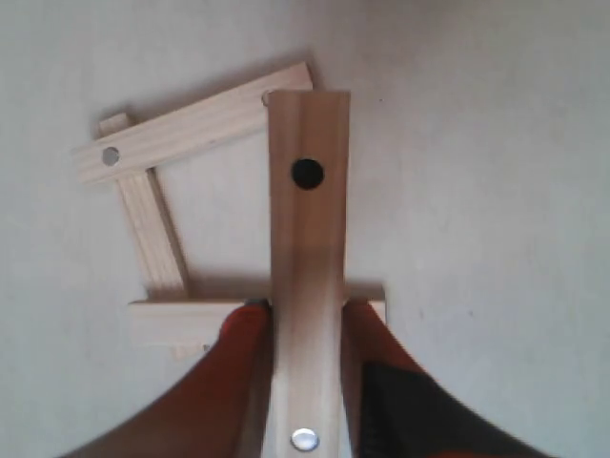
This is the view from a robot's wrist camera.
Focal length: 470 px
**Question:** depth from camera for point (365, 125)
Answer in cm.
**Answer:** About 19 centimetres.

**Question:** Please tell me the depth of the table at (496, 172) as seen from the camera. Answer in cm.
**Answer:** About 18 centimetres.

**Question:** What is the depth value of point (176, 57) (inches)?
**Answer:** About 8 inches.

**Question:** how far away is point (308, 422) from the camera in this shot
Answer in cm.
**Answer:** About 11 centimetres.

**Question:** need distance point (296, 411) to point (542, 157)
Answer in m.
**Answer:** About 0.14 metres.

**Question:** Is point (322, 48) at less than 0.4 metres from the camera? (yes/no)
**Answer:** Yes.

